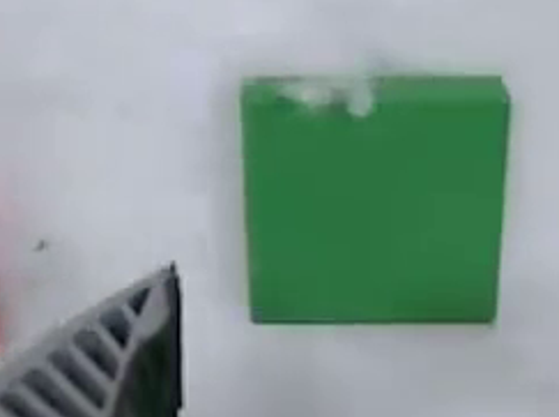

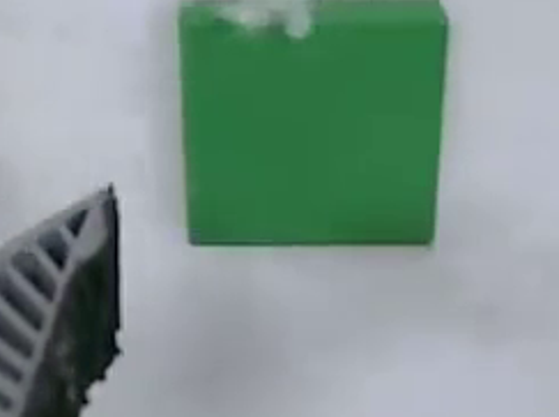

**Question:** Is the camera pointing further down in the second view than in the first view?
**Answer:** yes

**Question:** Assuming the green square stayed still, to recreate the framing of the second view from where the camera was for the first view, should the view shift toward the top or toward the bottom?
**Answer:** toward the bottom

